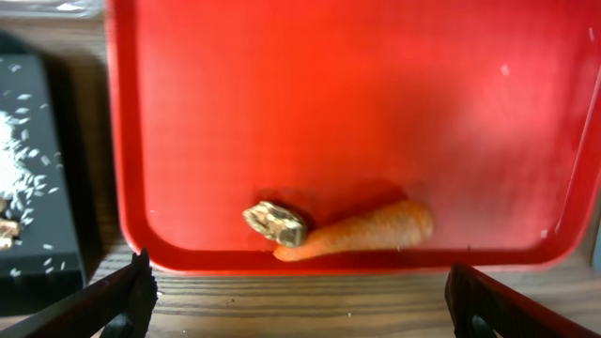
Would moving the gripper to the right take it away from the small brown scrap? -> Yes.
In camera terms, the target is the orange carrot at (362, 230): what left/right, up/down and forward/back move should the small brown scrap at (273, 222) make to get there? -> Right: 3 inches, then down: 0 inches, then forward: 0 inches.
